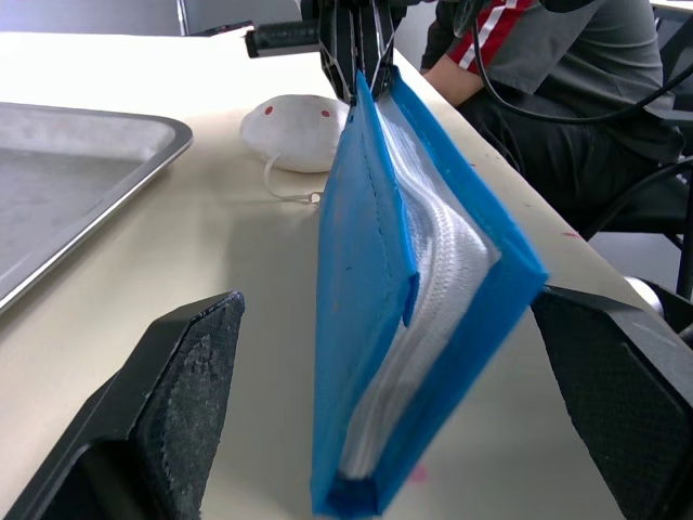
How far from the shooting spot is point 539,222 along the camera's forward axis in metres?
0.242

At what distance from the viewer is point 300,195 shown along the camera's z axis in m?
0.255

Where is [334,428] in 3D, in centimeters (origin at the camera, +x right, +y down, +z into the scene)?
(-0.4, 4.0, 10.2)

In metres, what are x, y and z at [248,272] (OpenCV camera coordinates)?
(-0.046, 0.006, 0.196)

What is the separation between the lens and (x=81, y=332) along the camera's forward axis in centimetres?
16.7

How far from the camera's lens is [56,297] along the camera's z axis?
185 millimetres

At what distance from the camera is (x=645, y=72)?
0.838m

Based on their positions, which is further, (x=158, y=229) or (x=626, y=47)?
(x=626, y=47)

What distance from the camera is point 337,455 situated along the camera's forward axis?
0.328 ft

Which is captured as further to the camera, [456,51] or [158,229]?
[456,51]

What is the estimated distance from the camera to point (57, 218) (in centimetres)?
23.9

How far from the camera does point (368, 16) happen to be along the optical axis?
0.639 feet

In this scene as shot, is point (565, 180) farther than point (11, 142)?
Yes

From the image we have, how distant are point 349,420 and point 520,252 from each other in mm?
51

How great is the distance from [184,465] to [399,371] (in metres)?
0.042

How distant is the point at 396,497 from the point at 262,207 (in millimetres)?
171

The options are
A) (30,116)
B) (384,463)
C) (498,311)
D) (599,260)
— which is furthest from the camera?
(30,116)

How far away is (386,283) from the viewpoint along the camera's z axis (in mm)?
83

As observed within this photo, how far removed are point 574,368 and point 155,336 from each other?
7.8 centimetres

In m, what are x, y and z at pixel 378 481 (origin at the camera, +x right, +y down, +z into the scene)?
(0.007, 0.054, 0.103)

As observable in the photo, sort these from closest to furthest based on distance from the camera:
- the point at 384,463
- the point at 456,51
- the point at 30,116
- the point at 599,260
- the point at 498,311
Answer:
the point at 498,311
the point at 384,463
the point at 599,260
the point at 30,116
the point at 456,51

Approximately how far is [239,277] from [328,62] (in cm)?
10.7

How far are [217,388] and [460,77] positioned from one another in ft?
2.734
